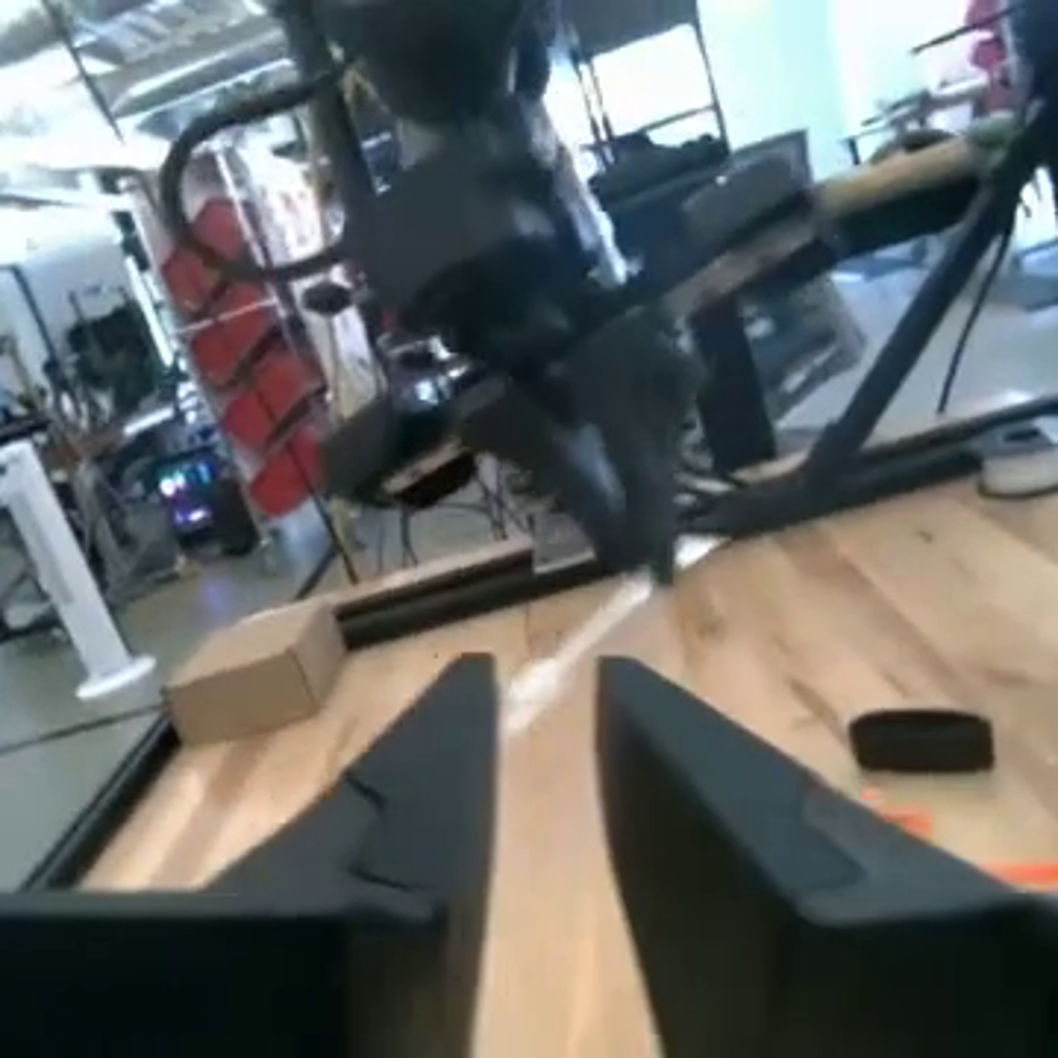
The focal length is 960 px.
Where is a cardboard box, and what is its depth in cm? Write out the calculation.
Position in the image: (257, 680)
Edges: (169, 699), (341, 650)
Span in the image = sqrt((341 - 169)^2 + (699 - 650)^2) = 179 px
Real span ≈ 13.0 cm
Depth = focal length * real span / span in the image = 960 * 13.0 / 179 = 69.7 cm
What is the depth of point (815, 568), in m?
0.631
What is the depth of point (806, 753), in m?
0.442
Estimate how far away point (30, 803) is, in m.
2.657
